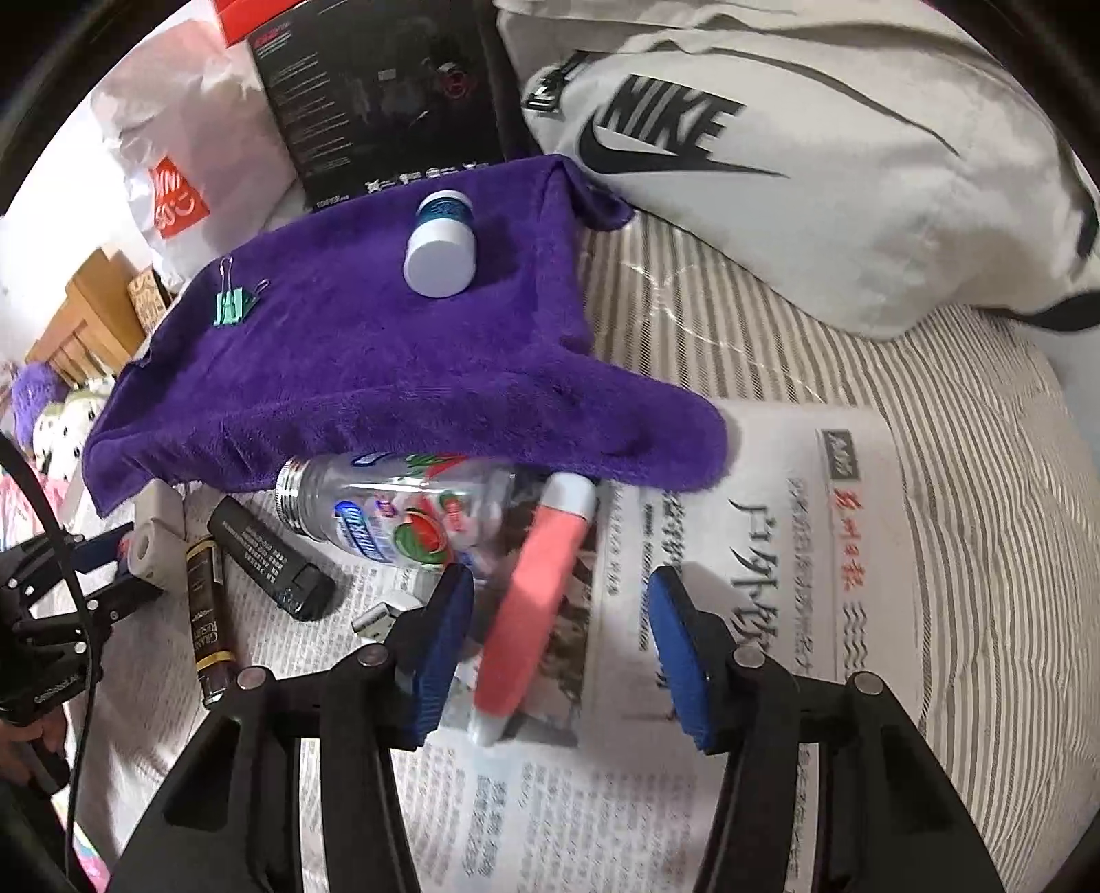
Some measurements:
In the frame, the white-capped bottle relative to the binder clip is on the right.
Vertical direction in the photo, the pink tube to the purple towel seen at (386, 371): up.
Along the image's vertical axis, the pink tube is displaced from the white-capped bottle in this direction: down.
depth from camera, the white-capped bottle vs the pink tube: farther
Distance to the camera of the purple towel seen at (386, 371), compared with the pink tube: farther.
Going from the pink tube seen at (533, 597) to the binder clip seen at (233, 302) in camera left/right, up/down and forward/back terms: 23.9 centimeters to the left, 16.2 centimeters up and 11.5 centimeters forward.
